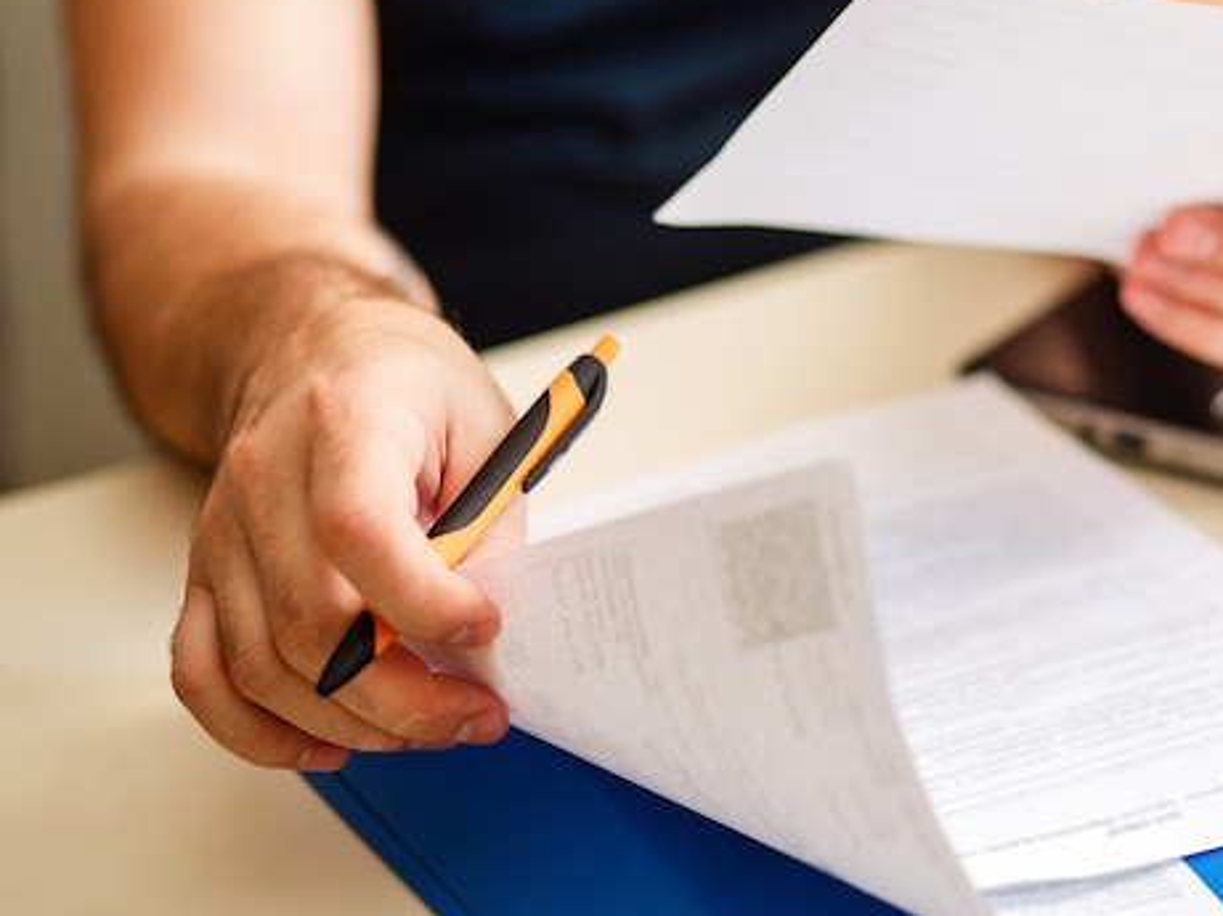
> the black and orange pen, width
13mm
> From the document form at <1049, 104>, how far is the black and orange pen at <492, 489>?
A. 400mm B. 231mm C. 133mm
B
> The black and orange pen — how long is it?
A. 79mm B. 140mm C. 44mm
B
